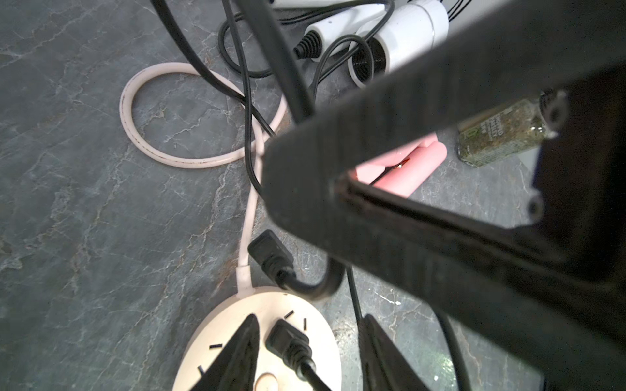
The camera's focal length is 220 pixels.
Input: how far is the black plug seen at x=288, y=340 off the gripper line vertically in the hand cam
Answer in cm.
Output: Down: 4.8 centimeters
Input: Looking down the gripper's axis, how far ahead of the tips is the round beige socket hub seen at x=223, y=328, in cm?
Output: 2.7 centimeters
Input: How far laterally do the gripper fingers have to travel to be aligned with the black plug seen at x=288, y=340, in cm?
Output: Left: 1.4 centimeters
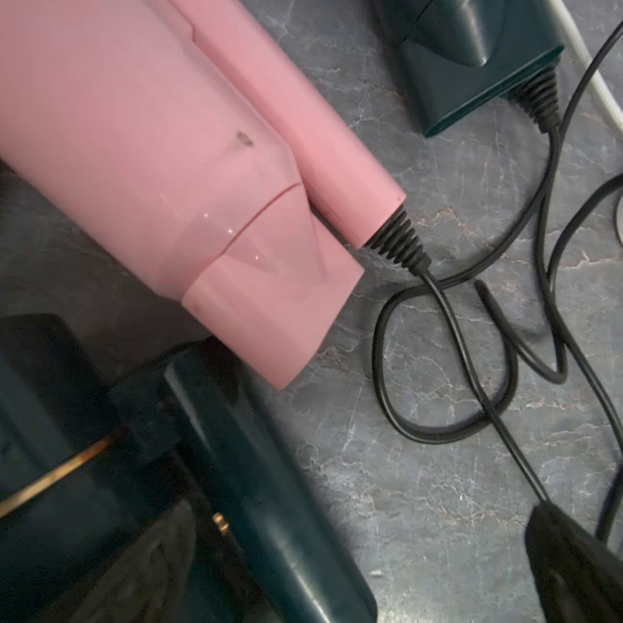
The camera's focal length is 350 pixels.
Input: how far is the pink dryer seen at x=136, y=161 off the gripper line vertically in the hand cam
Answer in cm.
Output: Up: 8.1 centimeters
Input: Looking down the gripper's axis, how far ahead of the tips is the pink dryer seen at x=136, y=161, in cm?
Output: 3.5 centimeters
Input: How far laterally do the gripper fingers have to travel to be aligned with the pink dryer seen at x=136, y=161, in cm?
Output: Left: 5.9 centimeters
